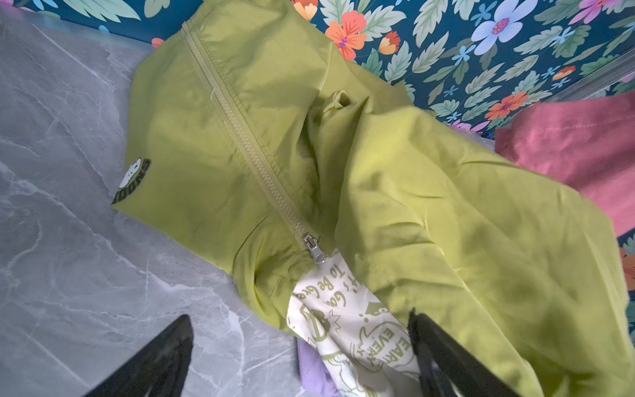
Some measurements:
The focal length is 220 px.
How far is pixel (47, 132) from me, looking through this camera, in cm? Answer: It's roughly 21.1 centimeters from the lens.
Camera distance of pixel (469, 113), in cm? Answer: About 55.9 centimeters from the camera.
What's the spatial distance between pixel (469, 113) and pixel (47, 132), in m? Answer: I get 0.762 meters.
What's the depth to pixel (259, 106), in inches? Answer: It's roughly 8.1 inches from the lens.
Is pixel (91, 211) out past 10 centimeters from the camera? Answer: Yep
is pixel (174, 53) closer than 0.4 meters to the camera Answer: Yep
